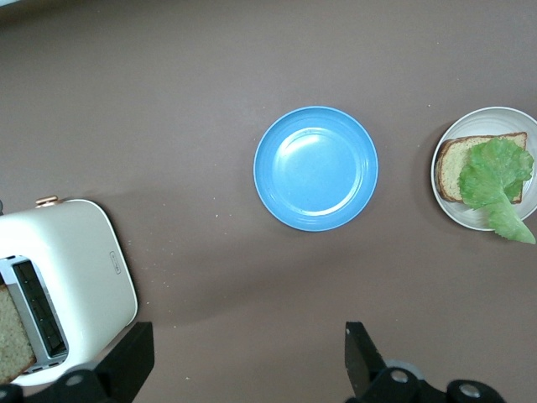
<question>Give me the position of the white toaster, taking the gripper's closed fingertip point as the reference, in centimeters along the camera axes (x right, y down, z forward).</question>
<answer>(-24.9, 2.2, 23.9)</answer>
